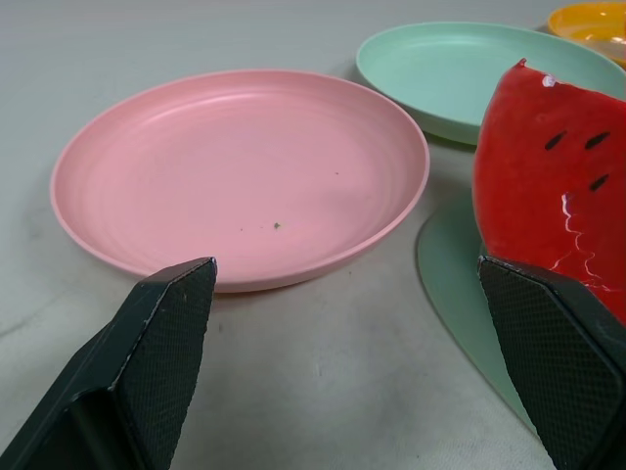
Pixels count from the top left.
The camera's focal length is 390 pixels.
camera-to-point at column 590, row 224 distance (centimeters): 12.7
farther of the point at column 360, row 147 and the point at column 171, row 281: point at column 360, row 147
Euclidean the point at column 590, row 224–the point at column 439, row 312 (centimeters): 6.4
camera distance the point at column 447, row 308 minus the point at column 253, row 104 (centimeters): -11.6
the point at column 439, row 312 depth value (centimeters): 16.2
